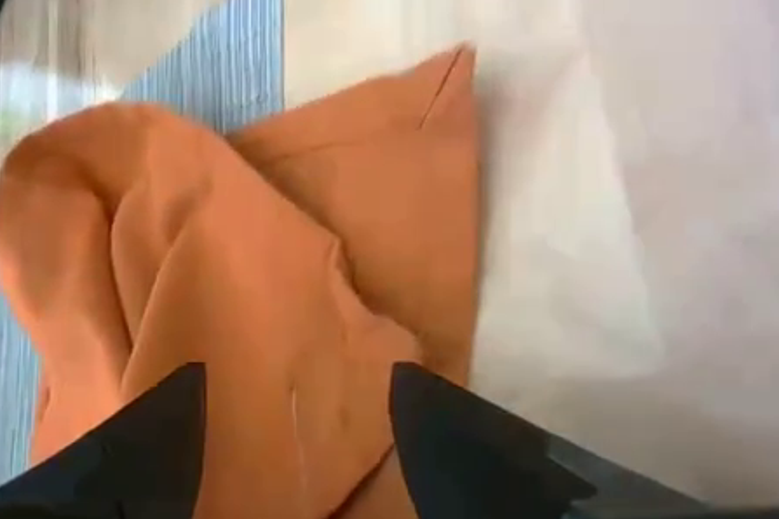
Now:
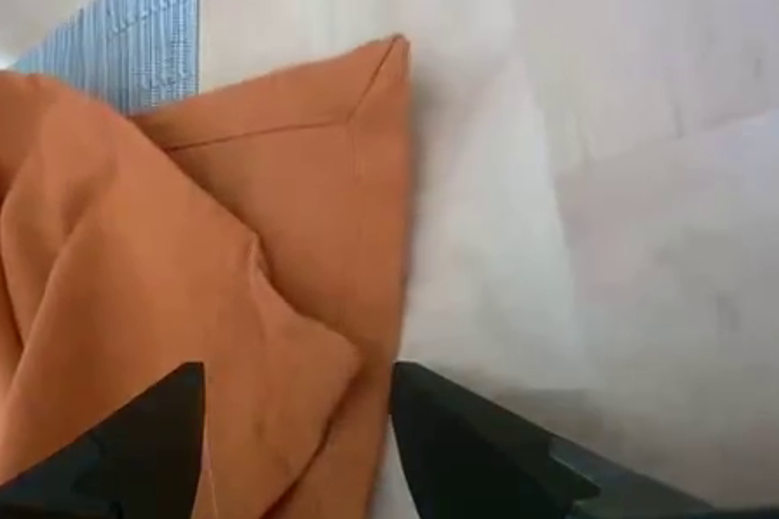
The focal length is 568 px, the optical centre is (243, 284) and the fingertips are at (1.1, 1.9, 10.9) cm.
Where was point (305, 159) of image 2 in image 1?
[381, 166]
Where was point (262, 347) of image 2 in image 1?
[343, 341]
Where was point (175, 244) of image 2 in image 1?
[264, 249]
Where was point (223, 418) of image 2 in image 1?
[311, 404]
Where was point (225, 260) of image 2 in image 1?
[309, 262]
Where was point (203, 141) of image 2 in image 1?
[288, 155]
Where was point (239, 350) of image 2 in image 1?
[323, 344]
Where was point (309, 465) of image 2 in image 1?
[391, 448]
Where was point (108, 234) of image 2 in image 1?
[205, 242]
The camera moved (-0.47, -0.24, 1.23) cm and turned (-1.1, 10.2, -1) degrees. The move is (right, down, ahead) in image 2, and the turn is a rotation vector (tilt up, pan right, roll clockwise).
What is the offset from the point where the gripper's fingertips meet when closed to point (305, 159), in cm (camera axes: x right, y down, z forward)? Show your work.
Same point in image 1: (381, 166)
Lens distortion: small
Without the rotation = (381, 166) rotated by (1.1, -10.2, 1) degrees = (280, 159)
Parallax in x = 280 - 305 = -25 px
Pixels from centre = 280 - 243 = 37 px
Depth = (focal length × move right - pixels from centre × move ahead) / parallax = (568 × (-0.47) - 37 × 1.23) / (-25) = (-266.96 - 45.51) / (-25) = -312.47 / (-25) = 12.5 cm
Right of the camera = (x - centre x) × depth / focal length = (305 - 243) × 12.5 / 568 = 1.4 cm
Down from the camera = (y - centre y) × depth / focal length = (159 - 284) × 12.5 / 568 = -2.8 cm
Offset = (right, down, depth) - fingertips = (1.4, -2.8, 12.5) - (1.1, 1.9, 10.9) = (0.3, -4.7, 1.6) cm
Between the fingers? no
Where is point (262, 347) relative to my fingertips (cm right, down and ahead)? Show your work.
Same point in image 1: (343, 341)
Lens distortion: small
Without the rotation = (343, 341) rotated by (1.1, -10.2, 1) degrees = (240, 330)
Parallax in x = 240 - 262 = -22 px
Pixels from centre = 240 - 243 = -3 px
Depth = (focal length × move right - pixels from centre × move ahead) / parallax = (568 × (-0.47) - (-3) × 1.23) / (-22) = (-266.96 - (-3.69)) / (-22) = -263.27 / (-22) = 12.0 cm
Right of the camera = (x - centre x) × depth / focal length = (262 - 243) × 12.0 / 568 = 0.4 cm
Down from the camera = (y - centre y) × depth / focal length = (347 - 284) × 12.0 / 568 = 1.3 cm
Offset = (right, down, depth) - fingertips = (0.4, 1.3, 12.0) - (1.1, 1.9, 10.9) = (-0.7, -0.6, 1.1) cm
Between the fingers? maybe
